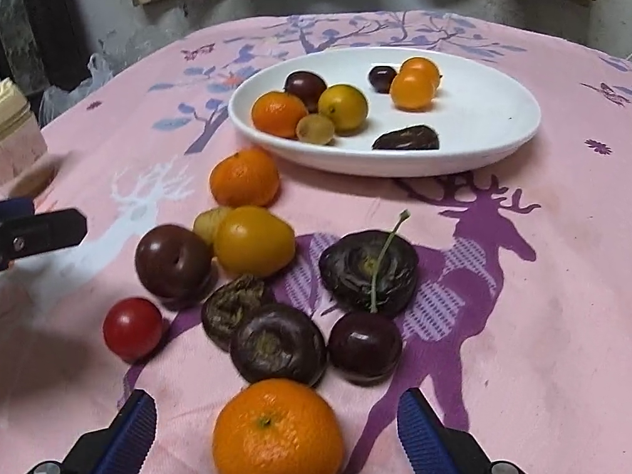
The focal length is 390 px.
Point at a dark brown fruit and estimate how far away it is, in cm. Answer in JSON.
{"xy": [277, 343], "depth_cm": 14.9}
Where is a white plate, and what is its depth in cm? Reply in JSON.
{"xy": [482, 113], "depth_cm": 27.4}
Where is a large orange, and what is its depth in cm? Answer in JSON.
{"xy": [277, 436], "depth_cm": 11.2}
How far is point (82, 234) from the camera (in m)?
0.167
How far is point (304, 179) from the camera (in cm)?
25.1
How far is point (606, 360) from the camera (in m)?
0.128
